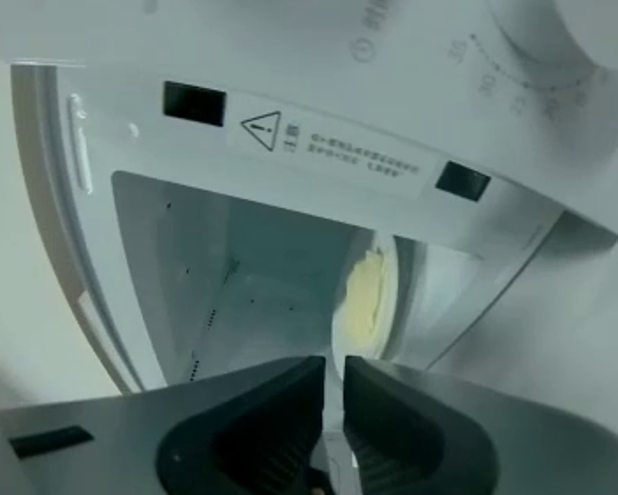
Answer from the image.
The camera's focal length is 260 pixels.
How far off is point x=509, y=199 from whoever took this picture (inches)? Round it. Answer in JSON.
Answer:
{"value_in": 4}
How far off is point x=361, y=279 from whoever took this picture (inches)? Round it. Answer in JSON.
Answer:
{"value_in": 9}
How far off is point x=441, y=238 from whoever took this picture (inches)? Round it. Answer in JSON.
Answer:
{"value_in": 4}
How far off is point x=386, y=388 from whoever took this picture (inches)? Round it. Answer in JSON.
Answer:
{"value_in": 3}
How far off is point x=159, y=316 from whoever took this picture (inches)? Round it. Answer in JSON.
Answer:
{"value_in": 7}
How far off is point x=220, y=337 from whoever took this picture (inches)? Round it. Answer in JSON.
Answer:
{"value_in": 14}
